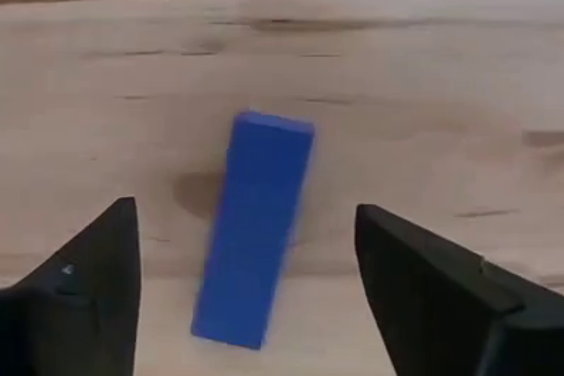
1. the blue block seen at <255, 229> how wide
1.0 in
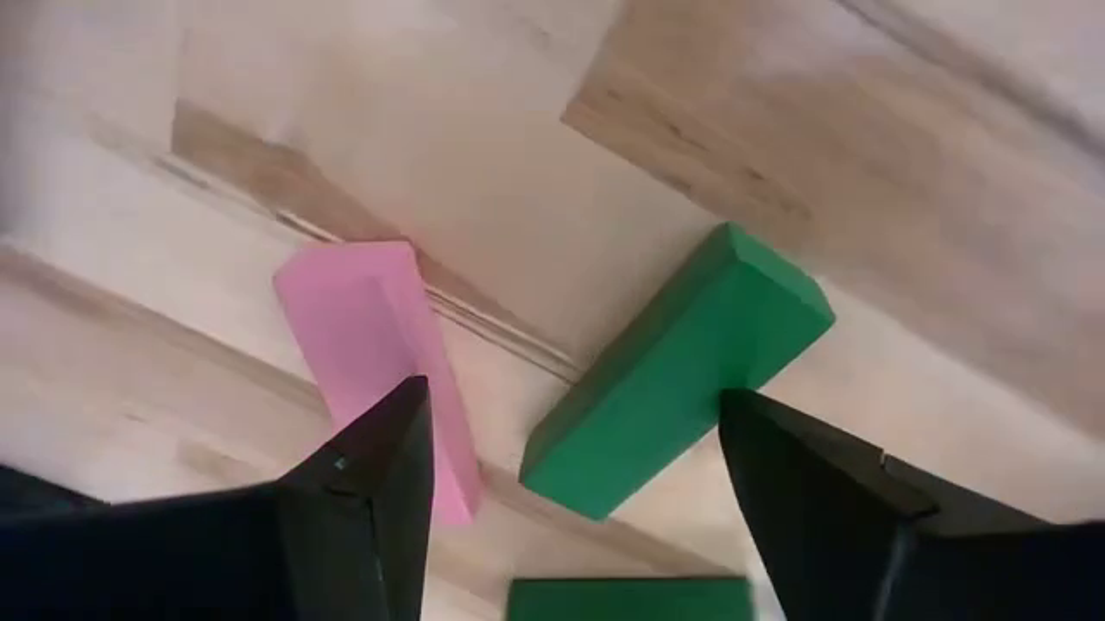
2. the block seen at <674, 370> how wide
1.0 in
